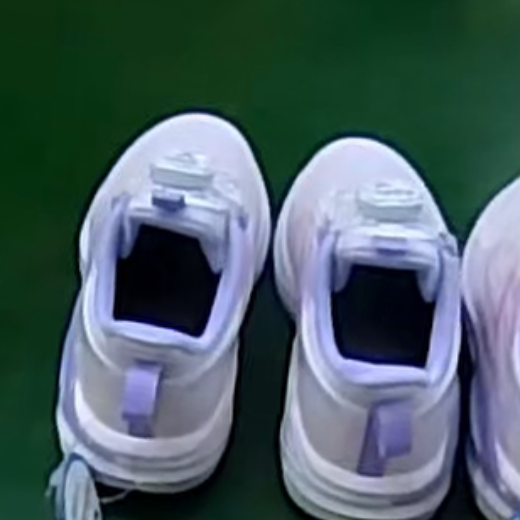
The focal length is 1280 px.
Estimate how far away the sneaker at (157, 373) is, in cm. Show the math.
Edges: (199, 113), (123, 490)
Physical size across the view ≈ 17.6 cm
Apparent size = √((199 − 123)² + (490 − 113)²) = 385 px
Distance from the camera = focal length × physical size ÷ apparent size = 1280 × 17.6 ÷ 385 = 58.5 cm
